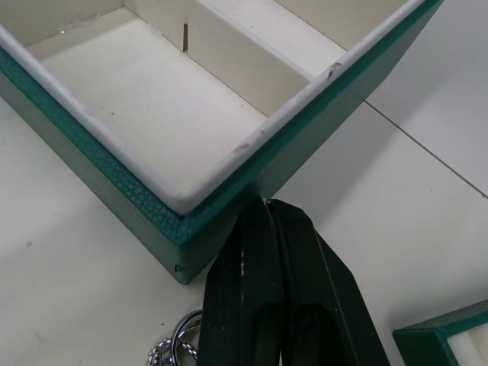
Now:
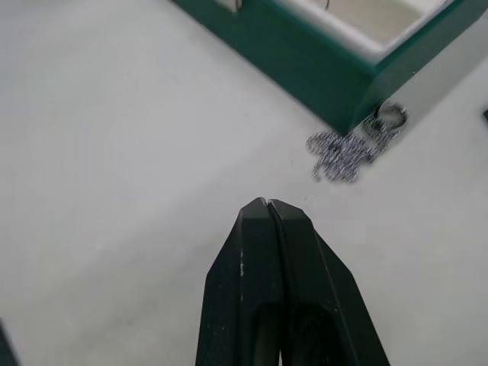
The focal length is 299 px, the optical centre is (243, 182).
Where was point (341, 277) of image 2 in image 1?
on the gripper
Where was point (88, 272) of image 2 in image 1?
out of view
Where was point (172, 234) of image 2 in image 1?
out of view
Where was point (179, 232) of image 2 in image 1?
out of view
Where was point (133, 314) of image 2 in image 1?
out of view
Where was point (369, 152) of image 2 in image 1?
out of view
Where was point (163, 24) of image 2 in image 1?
out of view
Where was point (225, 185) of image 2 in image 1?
out of view
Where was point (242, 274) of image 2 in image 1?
on the gripper
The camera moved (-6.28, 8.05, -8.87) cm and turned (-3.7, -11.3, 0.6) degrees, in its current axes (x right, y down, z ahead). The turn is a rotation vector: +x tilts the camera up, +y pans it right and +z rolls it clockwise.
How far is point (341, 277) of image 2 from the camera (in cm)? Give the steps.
In image 1: it moves with the camera, so can't triangulate
Depth by eye ≈ 6.6 cm
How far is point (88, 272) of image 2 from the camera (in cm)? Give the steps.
In image 1: out of view, so can't triangulate
Depth by eye ≈ 15.8 cm
